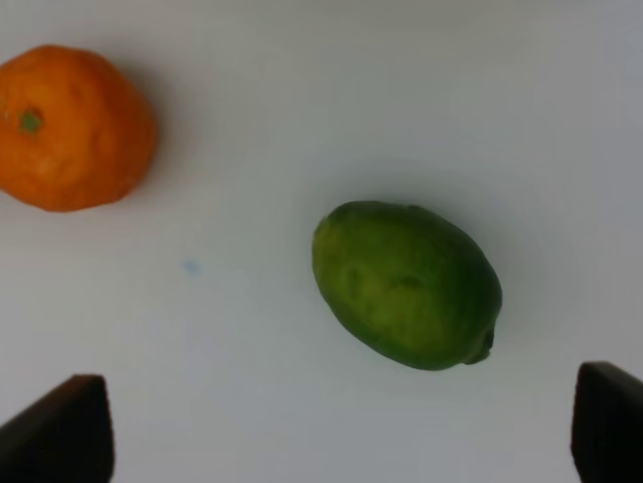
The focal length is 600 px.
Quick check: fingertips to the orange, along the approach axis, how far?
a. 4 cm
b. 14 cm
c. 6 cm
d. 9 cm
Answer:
b
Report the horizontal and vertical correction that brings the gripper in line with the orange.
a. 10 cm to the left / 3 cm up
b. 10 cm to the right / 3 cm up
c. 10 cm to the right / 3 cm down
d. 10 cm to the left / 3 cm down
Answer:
a
